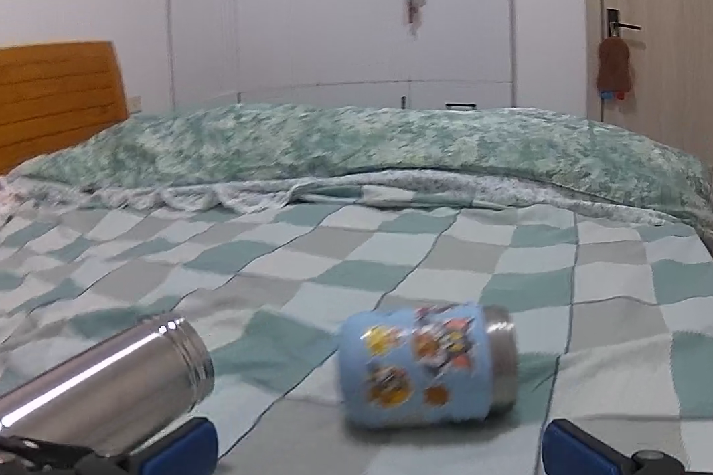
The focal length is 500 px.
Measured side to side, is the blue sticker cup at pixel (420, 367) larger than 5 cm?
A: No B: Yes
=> B
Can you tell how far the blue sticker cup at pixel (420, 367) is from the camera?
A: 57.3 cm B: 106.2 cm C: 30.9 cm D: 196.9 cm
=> C
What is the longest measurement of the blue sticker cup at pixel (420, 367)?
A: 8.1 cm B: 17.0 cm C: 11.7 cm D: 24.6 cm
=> C
